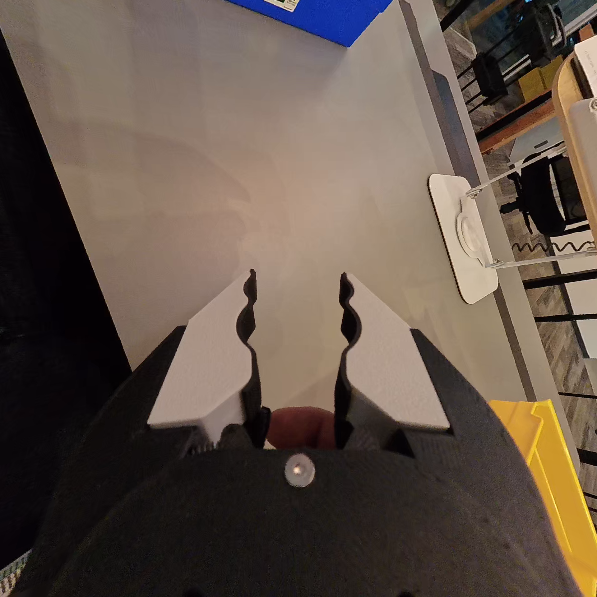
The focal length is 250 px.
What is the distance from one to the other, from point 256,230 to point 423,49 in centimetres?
58.5

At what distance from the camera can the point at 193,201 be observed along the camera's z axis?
0.193 metres

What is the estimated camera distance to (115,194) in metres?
0.165

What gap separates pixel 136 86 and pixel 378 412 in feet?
0.854

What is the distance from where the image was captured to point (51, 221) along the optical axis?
0.151m

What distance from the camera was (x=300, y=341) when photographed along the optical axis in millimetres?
224

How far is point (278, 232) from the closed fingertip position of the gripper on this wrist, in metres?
0.094

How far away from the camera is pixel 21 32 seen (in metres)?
0.152

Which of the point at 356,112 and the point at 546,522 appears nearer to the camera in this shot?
the point at 546,522

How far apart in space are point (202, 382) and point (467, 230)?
0.506m

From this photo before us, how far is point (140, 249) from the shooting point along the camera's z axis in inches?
6.59

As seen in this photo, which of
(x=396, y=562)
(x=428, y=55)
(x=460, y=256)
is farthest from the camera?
(x=428, y=55)

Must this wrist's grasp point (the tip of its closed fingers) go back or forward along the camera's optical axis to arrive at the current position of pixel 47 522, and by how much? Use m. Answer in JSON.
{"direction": "back", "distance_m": 0.107}

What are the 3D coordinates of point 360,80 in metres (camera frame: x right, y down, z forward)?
(0.087, -0.306, 0.351)

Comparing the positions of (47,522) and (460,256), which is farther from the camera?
(460,256)

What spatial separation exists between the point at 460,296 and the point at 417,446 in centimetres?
42.2

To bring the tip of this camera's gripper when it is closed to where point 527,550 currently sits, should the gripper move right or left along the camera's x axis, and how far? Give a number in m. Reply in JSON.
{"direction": "right", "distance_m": 0.039}

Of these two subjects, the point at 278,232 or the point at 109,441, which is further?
the point at 278,232

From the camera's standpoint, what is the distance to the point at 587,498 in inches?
108.54

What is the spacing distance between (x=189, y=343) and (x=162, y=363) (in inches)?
0.40

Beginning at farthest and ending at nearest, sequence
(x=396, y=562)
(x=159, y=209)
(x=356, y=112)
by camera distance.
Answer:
(x=356, y=112) > (x=159, y=209) > (x=396, y=562)

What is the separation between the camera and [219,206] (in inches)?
8.04

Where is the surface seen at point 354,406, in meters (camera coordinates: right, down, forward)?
(0.016, 0.031, 0.071)

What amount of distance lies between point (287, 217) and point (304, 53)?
217 mm

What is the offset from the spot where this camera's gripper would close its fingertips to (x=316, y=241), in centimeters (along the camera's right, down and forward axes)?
(1.8, -4.3, 10.3)

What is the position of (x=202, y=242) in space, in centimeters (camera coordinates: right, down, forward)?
(-7.3, -4.2, 19.2)

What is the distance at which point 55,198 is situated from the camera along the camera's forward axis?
6.00 inches
